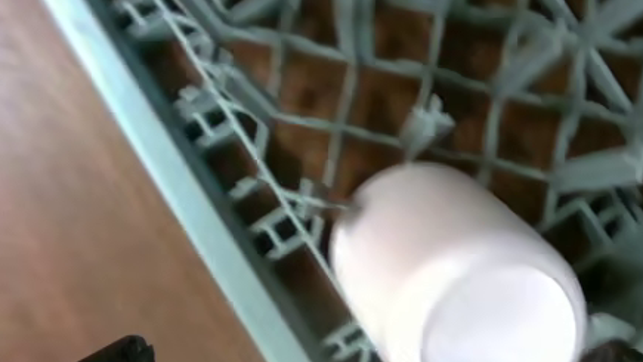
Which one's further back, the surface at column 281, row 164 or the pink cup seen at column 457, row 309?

the surface at column 281, row 164

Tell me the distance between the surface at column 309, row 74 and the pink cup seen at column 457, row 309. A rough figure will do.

16cm

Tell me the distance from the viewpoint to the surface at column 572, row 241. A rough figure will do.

24cm

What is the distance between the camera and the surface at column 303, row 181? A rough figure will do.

25cm

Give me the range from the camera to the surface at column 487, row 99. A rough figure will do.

25cm

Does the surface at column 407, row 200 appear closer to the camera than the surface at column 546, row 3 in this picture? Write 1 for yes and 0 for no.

1

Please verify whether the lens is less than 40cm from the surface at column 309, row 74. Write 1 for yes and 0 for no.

1

